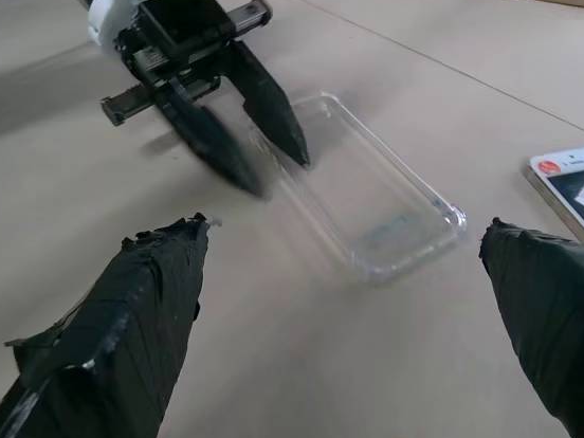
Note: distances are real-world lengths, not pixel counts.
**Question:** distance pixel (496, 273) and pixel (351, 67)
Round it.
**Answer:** ~21 centimeters

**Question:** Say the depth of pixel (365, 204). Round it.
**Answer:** 20 centimeters, roughly.

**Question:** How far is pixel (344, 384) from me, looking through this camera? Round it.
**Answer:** 14 centimeters from the camera.

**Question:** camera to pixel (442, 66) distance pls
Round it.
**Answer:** Somewhere near 27 centimeters.

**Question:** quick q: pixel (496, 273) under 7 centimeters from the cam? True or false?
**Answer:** False.

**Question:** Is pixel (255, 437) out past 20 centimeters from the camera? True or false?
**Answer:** False.

